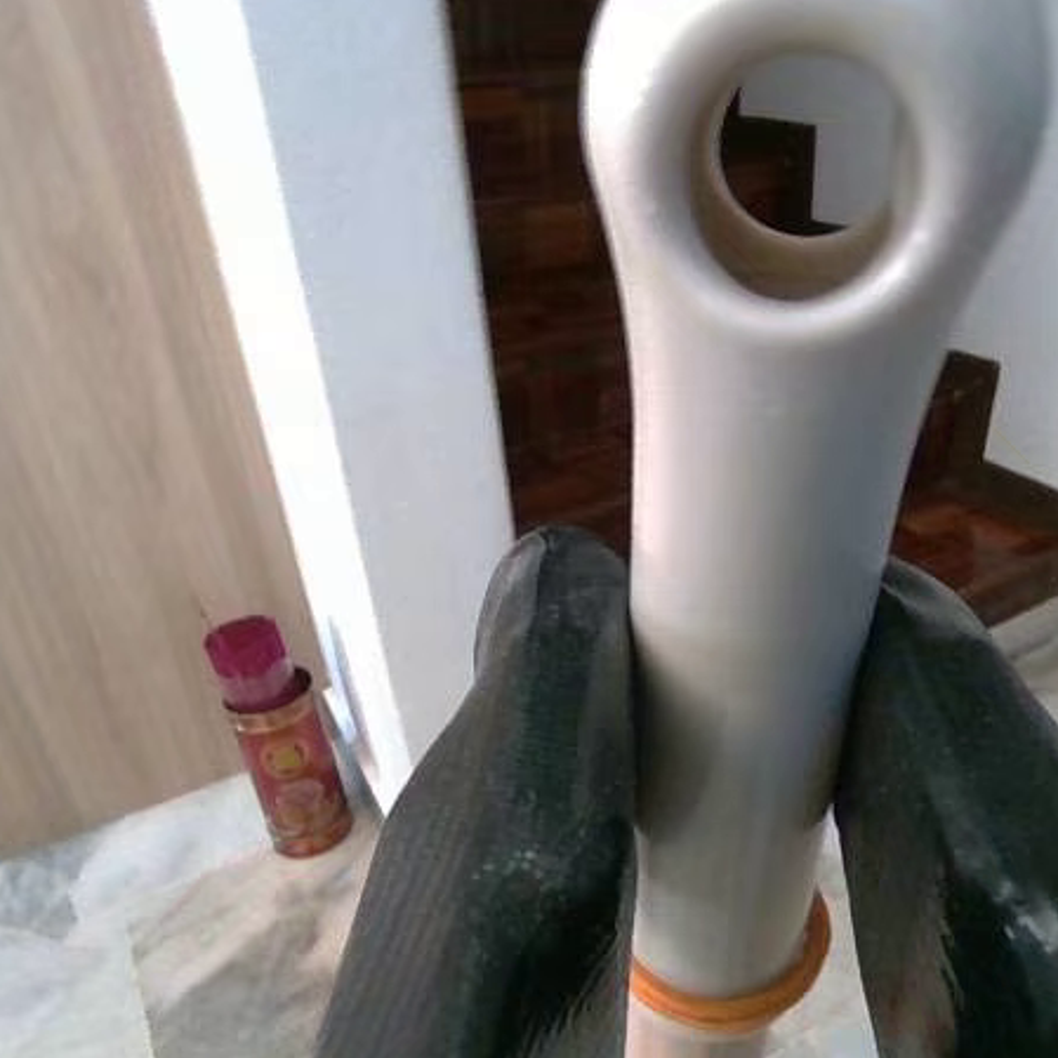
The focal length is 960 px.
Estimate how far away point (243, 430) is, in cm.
108.7
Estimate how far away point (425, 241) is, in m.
0.72
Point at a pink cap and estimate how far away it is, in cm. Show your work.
Position in the image: (250, 656)
Edge pixels: (235, 623), (267, 702)
Size in the image = √((267 − 235)² + (702 − 623)²) = 85 px
Actual size ≈ 9.0 cm
Depth = focal length × actual size / size in the image = 960 × 9.0 / 85 = 101.6 cm
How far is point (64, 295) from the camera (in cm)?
94.7
